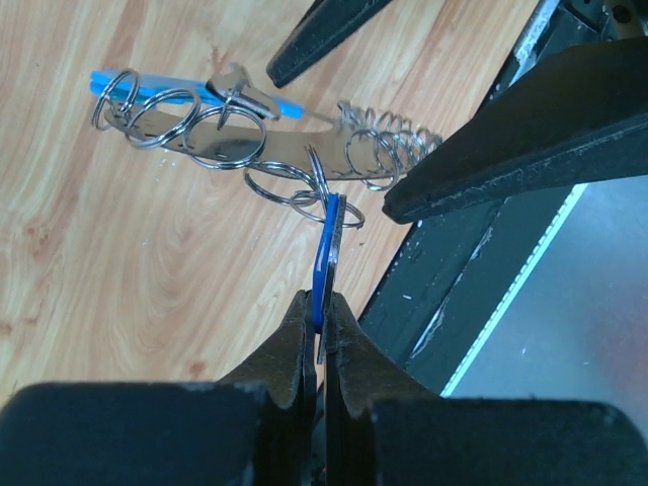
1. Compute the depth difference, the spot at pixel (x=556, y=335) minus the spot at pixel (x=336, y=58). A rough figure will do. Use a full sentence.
The spot at pixel (x=556, y=335) is farther from the camera than the spot at pixel (x=336, y=58) by 11 centimeters.
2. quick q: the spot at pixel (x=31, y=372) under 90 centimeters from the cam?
Yes.
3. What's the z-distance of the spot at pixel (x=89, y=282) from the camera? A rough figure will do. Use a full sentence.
From the viewpoint of this photo, the spot at pixel (x=89, y=282) is 36 centimeters away.
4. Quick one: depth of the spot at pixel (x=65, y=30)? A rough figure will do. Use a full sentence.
The distance from the camera to the spot at pixel (x=65, y=30) is 30 centimeters.
